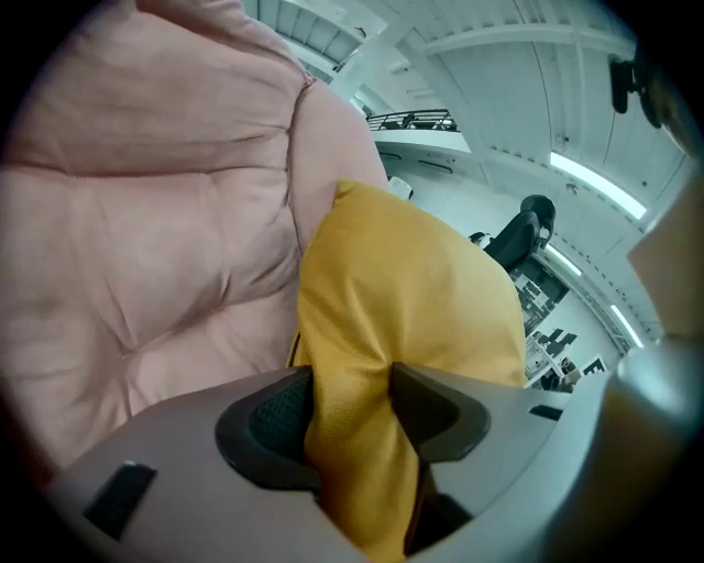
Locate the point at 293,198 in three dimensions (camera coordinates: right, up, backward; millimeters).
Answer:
(-82, 116, -208)

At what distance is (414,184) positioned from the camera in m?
4.196

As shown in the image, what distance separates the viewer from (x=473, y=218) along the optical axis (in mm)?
3027

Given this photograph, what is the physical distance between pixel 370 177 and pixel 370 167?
0.022 meters

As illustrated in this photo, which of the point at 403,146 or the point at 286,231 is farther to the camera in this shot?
the point at 403,146

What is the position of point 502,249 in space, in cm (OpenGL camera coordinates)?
(51.8, 11.3, -45.1)

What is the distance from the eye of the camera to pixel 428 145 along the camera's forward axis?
2.913 metres

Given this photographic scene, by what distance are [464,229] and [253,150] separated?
4137 millimetres

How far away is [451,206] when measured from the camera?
3405 millimetres

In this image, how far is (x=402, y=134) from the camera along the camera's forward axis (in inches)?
136.52

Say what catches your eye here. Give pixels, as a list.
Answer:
- yellow fabric [381, 330]

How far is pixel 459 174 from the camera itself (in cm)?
322.2

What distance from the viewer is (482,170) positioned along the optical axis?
100.73 inches

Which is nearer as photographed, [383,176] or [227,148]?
[227,148]

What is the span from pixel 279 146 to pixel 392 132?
5.627 meters

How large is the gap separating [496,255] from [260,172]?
26.99 inches

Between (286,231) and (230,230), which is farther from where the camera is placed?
(286,231)

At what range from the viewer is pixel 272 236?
166 mm
